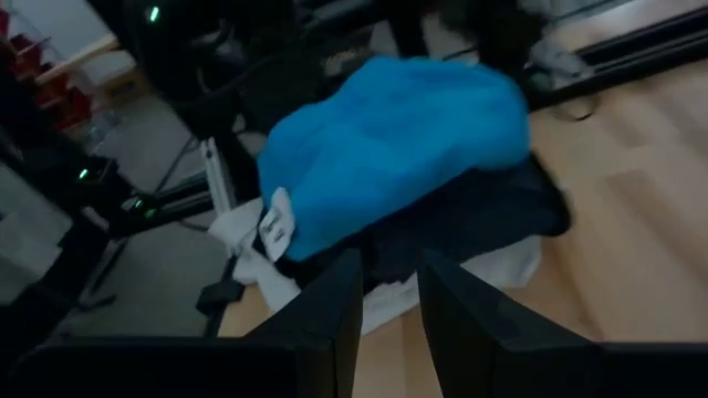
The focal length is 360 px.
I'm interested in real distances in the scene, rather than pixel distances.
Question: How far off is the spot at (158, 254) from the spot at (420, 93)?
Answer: 2275 mm

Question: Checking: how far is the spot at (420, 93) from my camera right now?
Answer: 227 mm

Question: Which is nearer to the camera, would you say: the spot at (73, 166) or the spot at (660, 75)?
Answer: the spot at (660, 75)

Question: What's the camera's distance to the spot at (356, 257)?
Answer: 99 mm

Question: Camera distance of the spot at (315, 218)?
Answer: 207 mm

